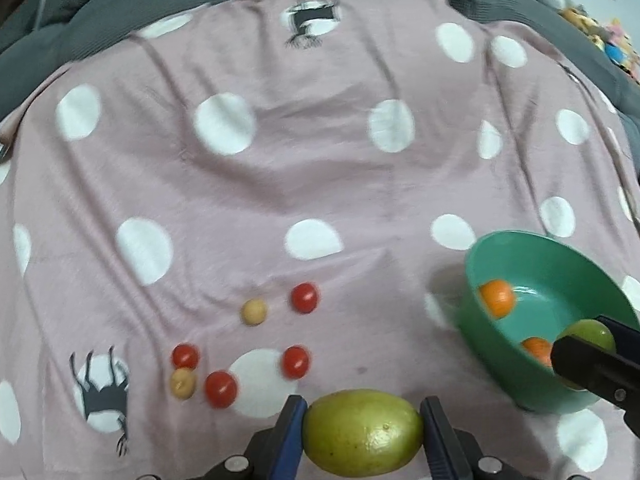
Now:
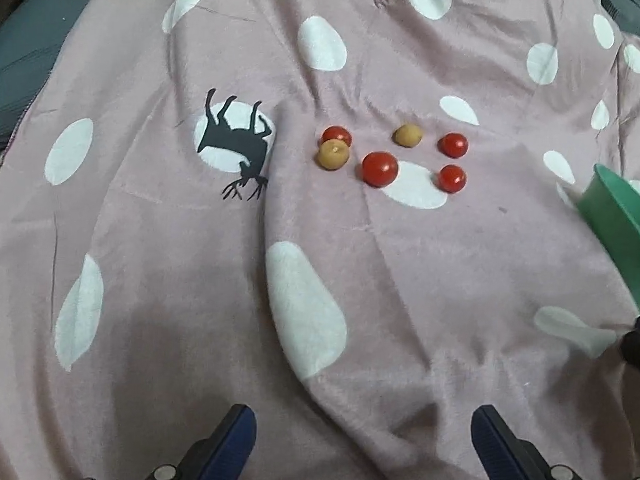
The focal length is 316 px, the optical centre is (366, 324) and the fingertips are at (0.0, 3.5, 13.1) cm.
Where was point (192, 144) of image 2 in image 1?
[80, 413]
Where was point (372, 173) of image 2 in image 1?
[214, 397]
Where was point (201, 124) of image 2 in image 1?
[78, 394]
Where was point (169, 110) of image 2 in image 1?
[54, 376]
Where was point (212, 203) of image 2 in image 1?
[113, 462]
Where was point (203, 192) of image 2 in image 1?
[103, 453]
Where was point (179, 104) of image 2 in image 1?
[58, 371]
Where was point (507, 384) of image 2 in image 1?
out of view
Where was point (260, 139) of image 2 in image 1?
[123, 390]
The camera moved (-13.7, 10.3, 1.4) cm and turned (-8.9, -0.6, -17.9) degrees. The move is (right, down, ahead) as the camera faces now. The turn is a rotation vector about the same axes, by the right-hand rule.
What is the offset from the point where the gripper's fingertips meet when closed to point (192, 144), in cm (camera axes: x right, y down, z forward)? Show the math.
Same point in image 1: (80, 413)
Lens distortion: too large to triangulate
Depth by eye ≈ 18.3 cm
Right of the camera ≈ -13.2 cm
Down from the camera ≈ -13.6 cm
From the fingertips = (right, down, depth) − fingertips = (-13.2, -13.6, 18.3) − (0.0, 3.5, 13.1) = (-13.2, -17.1, 5.2) cm
Is that point where the fingertips would close? no
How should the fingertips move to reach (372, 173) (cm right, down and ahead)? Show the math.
Same point in image 1: (214, 397)
Lens distortion: too large to triangulate
Depth by eye ≈ 22.6 cm
Right of the camera ≈ 0.4 cm
Down from the camera ≈ -11.8 cm
From the fingertips = (right, down, depth) − fingertips = (0.4, -11.8, 22.6) − (0.0, 3.5, 13.1) = (0.4, -15.3, 9.5) cm
Is that point where the fingertips would close? no
